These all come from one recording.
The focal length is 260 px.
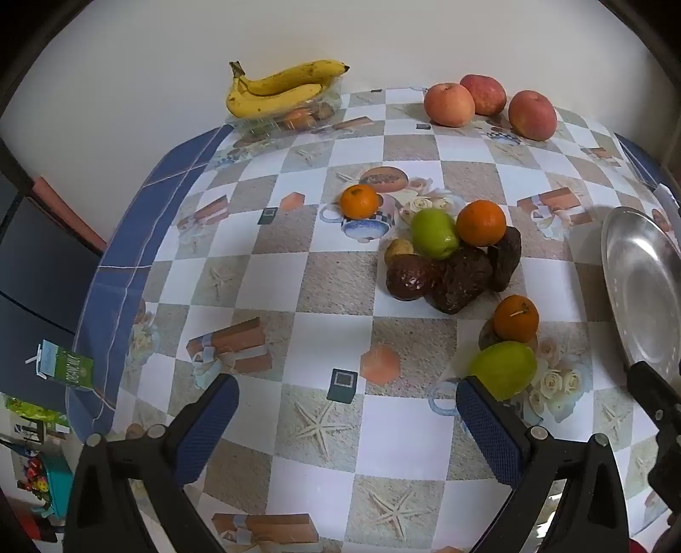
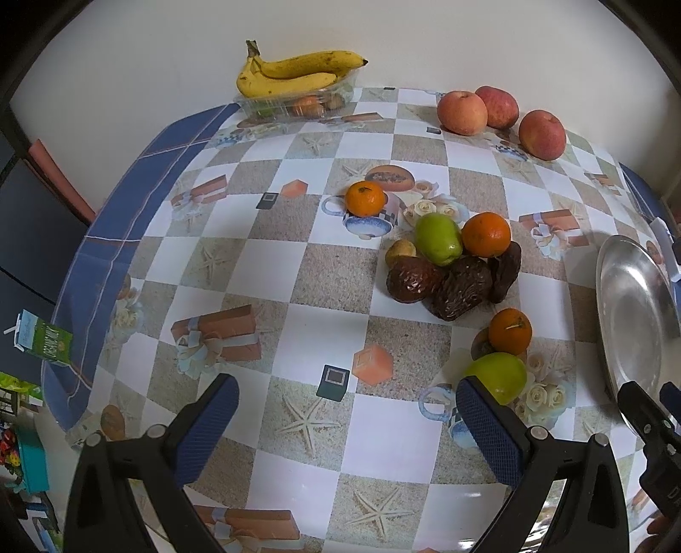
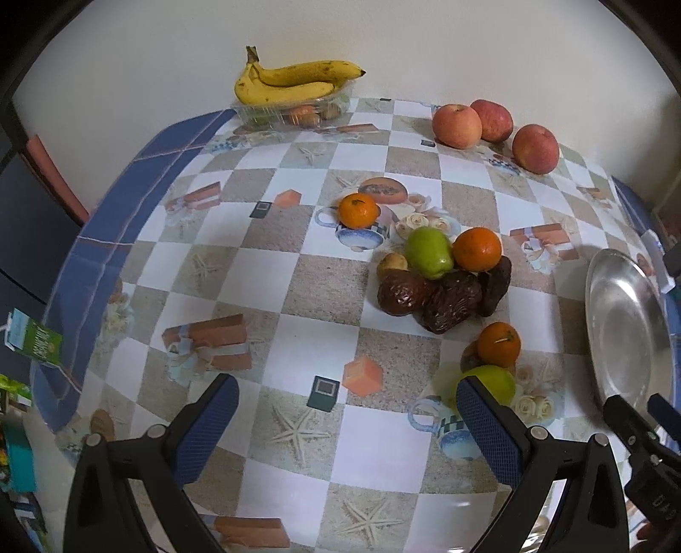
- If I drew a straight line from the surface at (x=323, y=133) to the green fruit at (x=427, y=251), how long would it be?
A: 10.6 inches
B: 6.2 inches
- A
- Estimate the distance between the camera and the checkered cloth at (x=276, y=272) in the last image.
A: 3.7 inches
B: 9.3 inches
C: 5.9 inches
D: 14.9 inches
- B
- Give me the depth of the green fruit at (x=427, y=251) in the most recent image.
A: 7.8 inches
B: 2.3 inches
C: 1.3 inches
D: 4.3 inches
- A
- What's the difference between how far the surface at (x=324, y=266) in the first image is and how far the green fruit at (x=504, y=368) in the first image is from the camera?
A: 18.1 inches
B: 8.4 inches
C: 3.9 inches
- C
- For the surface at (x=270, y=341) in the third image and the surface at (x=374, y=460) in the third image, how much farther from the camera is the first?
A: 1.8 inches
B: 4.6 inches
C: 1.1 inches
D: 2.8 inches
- A
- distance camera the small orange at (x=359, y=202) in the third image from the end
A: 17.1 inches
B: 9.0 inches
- B
